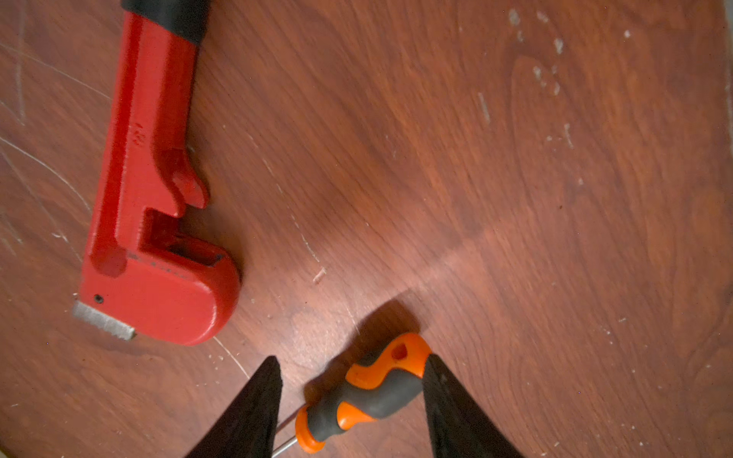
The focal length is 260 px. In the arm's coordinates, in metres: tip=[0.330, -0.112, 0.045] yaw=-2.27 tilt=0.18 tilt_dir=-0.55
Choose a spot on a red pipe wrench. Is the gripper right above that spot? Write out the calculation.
Red pipe wrench: pixel (159, 287)
Where the gripper would land: (352, 313)
Offset right in the picture ≈ -0.075 m
Offset up in the picture ≈ 0.024 m
Picture right, in the arm's axes = (cos(yaw), sin(yaw)) = (cos(-2.27), sin(-2.27)) = (-0.644, -0.765)
Picture up, in the arm's axes = (-sin(yaw), cos(yaw)) = (0.765, -0.644)
Move = offset right * picture right + offset up * picture up = -0.075 * (-0.644, -0.765) + 0.024 * (0.765, -0.644) = (0.067, 0.042) m
Target = tip + move = (0.330, -0.112) + (0.067, 0.042) = (0.397, -0.070) m
Distance to move = sqrt(0.067^2 + 0.042^2) = 0.079 m
Lined up (within 0.02 m)? 0.079 >= 0.02, so no
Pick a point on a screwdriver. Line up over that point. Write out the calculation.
Screwdriver: pixel (383, 382)
Where the gripper would land: (352, 313)
Offset right in the picture ≈ 0.013 m
Offset up in the picture ≈ -0.012 m
Picture right, in the arm's axes = (cos(yaw), sin(yaw)) = (cos(-2.27), sin(-2.27)) = (-0.644, -0.765)
Picture up, in the arm's axes = (-sin(yaw), cos(yaw)) = (0.765, -0.644)
Move = offset right * picture right + offset up * picture up = 0.013 * (-0.644, -0.765) + (-0.012) * (0.765, -0.644) = (-0.018, -0.002) m
Target = tip + move = (0.330, -0.112) + (-0.018, -0.002) = (0.312, -0.114) m
Distance to move = sqrt((-0.018)^2 + (-0.002)^2) = 0.018 m
Lined up before the move (within 0.02 m)? 0.018 < 0.02, so yes
